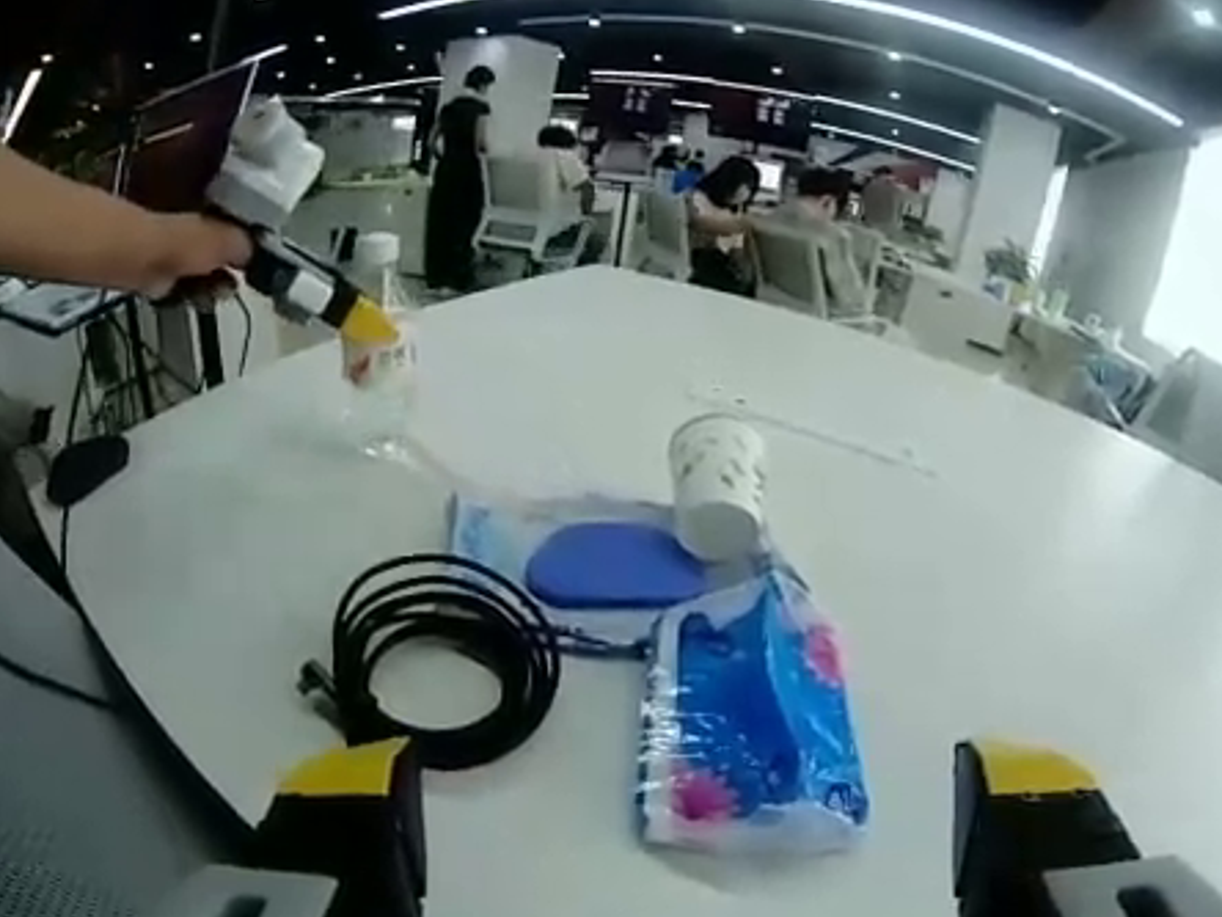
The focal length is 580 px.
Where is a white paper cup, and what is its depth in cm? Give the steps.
Location: (716, 450)
Endpoints: (718, 417), (718, 560)
Size in pixels = 560 - 417 = 143 px
Actual size ≈ 9.6 cm
Depth = focal length × actual size / size in pixels = 580 × 9.6 / 143 = 38.9 cm
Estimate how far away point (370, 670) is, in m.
0.252
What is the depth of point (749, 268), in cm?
232.5
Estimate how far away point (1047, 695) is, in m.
0.323
